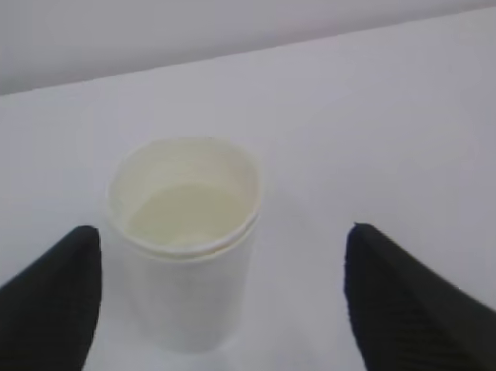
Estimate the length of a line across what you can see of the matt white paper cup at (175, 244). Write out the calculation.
Real size ≈ 10.1 cm
Opposite edges: (158, 343), (194, 138)
Apparent size = √((194 - 158)² + (343 - 138)²) = 208 px
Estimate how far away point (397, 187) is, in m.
0.313
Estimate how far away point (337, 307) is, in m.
0.241
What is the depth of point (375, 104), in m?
0.398
